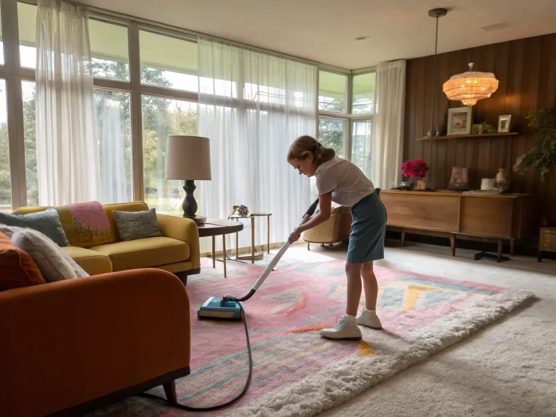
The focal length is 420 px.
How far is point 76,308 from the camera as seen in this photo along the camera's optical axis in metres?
1.40

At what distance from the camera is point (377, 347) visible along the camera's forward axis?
7.55 ft

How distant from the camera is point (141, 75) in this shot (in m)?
4.34

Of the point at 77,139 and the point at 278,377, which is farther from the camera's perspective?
the point at 77,139

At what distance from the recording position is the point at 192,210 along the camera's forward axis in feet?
12.6

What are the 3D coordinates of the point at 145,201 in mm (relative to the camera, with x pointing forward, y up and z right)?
(4460, 74, -1403)

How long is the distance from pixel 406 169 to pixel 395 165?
2.05ft

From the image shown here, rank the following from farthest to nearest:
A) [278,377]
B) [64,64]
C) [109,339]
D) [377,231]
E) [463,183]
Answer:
[463,183] → [64,64] → [377,231] → [278,377] → [109,339]

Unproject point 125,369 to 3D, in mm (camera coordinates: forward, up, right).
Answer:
(1553, -591, -562)

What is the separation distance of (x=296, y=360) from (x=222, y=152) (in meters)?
3.07

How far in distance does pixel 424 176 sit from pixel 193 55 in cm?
318

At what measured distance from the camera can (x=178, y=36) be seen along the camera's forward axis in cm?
462

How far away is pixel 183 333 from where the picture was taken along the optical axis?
1709mm

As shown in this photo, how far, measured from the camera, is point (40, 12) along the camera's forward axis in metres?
3.53

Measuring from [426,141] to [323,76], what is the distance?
1748 millimetres

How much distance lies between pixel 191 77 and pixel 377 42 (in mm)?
2232

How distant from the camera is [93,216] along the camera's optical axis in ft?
11.0

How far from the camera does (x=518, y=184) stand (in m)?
4.96

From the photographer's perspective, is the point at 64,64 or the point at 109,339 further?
the point at 64,64

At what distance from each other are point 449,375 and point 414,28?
3727 millimetres

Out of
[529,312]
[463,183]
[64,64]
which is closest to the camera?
[529,312]

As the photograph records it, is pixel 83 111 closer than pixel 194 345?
No

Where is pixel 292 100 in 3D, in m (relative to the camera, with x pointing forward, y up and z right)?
(5.58, 1.42, 0.20)
